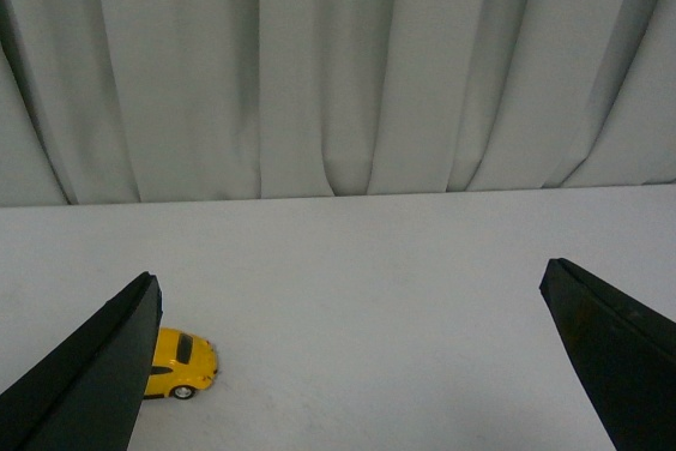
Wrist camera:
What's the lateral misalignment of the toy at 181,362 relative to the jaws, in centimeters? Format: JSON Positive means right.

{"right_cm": -8.9}

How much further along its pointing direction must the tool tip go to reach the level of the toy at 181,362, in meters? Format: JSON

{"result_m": 0.152}

